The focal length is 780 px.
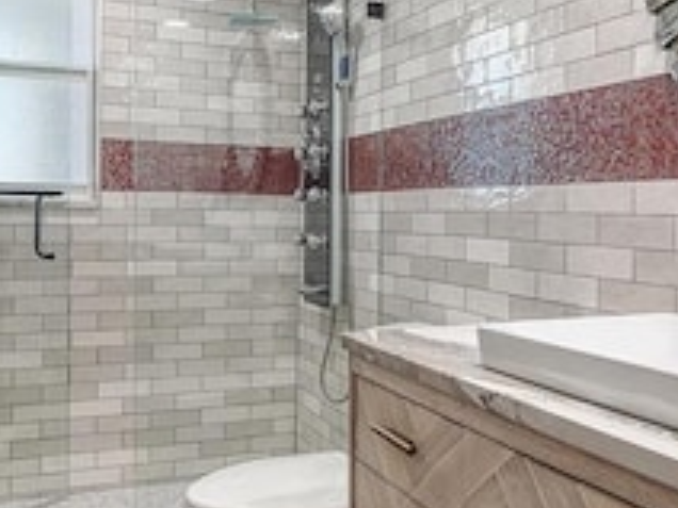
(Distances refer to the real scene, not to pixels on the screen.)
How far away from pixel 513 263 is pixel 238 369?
64.8 inches

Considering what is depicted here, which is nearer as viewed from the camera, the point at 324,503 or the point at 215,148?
the point at 324,503

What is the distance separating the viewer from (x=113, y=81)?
3.29 m

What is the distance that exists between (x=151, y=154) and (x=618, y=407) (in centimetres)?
265

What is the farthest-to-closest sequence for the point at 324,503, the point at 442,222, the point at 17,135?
the point at 17,135 → the point at 442,222 → the point at 324,503

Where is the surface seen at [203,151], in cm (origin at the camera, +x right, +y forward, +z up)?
(-60, 341, 46)

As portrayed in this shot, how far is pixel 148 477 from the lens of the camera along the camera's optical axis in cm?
333

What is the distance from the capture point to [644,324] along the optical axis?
58.8 inches

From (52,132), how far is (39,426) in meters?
1.24

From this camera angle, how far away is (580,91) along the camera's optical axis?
186 centimetres

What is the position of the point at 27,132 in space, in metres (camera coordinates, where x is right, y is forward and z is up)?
(-1.33, 3.29, 0.53)

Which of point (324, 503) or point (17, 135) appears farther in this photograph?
point (17, 135)

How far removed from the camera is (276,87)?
132 inches

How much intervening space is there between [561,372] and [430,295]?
1391 mm

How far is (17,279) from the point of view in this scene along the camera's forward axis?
3.25 meters

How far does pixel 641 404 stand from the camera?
3.38ft

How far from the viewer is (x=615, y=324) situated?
4.86ft

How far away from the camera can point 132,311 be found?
337 cm

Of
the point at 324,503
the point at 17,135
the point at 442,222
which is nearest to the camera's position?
the point at 324,503

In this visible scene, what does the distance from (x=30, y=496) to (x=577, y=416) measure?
2.83 metres

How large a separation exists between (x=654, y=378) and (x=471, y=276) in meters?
1.34

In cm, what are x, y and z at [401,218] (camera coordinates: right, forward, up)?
(22, 273, 13)

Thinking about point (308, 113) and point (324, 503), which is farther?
point (308, 113)
